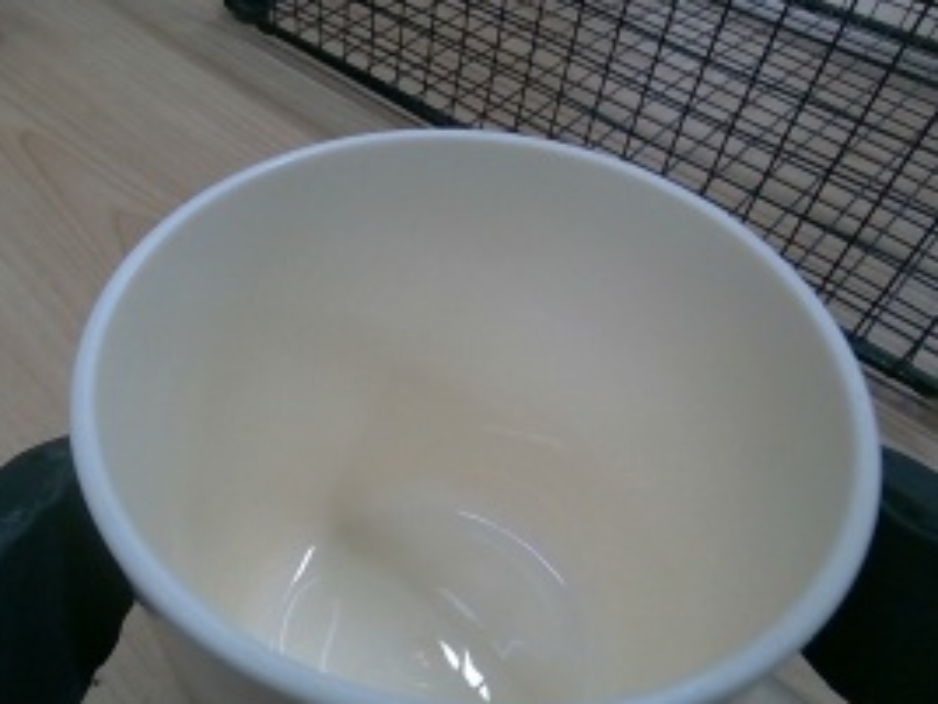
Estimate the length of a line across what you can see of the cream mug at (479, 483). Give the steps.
Real size ≈ 7.0 cm
Opposite edges: (82, 483), (876, 483)
Size in the image = 876 − 82 = 794 px
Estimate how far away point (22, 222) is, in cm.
23.3
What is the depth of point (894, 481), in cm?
7.4
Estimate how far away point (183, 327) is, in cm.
8.8
